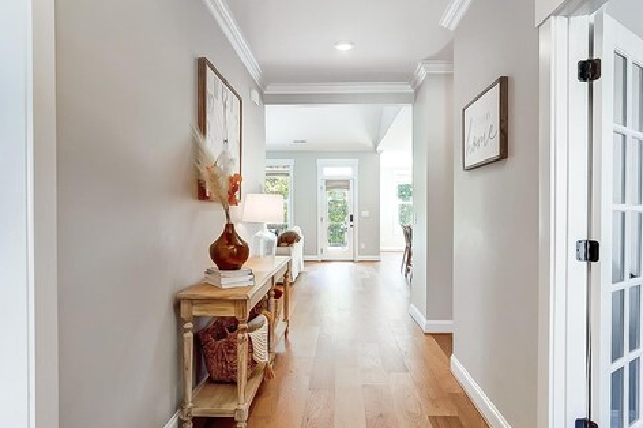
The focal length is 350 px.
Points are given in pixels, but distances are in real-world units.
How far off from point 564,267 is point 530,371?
1.65 ft

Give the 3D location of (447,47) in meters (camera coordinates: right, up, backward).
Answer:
(1.13, 1.48, -3.04)

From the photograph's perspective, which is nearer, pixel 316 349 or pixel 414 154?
pixel 316 349

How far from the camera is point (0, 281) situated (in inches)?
38.5

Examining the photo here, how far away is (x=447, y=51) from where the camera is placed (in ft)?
10.2

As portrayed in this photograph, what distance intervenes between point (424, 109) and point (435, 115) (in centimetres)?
15

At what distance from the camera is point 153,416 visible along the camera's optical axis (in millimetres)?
1619

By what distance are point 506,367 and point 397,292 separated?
3500 millimetres

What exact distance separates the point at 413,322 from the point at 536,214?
8.41ft

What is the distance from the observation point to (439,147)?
3443 mm

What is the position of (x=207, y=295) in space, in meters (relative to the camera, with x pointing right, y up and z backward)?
(-0.56, -0.40, -1.80)

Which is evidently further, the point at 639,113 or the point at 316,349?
the point at 316,349

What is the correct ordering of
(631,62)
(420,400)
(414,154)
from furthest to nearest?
(414,154) > (420,400) > (631,62)

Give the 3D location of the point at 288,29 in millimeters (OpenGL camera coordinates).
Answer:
(-257, 1478, -2817)

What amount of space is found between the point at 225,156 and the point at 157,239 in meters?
0.63

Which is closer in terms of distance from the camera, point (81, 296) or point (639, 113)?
point (81, 296)

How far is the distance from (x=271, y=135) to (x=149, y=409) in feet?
21.5

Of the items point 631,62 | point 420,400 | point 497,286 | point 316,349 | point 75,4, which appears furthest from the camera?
point 316,349

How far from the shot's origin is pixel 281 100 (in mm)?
4167

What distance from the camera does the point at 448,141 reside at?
3441 millimetres

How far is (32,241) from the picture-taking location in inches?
38.3

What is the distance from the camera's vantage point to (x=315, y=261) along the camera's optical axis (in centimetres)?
880

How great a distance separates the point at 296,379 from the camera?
243 cm
